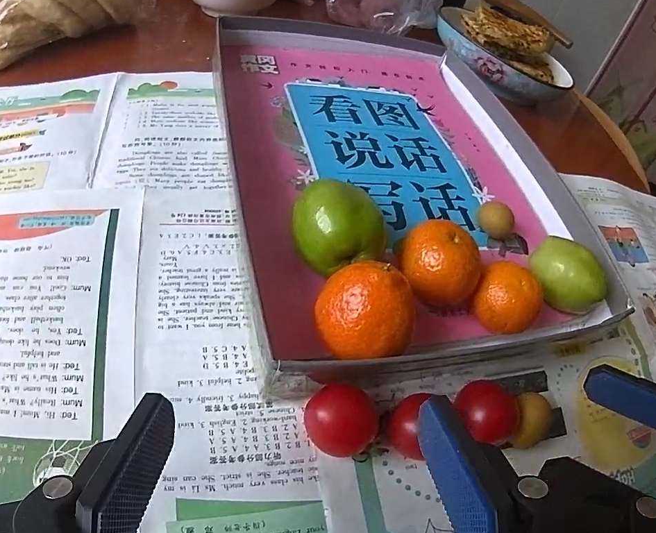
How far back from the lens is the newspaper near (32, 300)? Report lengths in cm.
16.9
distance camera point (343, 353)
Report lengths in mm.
162
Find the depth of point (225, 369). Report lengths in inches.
7.0
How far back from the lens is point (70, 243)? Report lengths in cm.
19.3
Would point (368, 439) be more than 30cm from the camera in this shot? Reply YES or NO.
NO
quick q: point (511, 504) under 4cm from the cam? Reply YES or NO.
NO
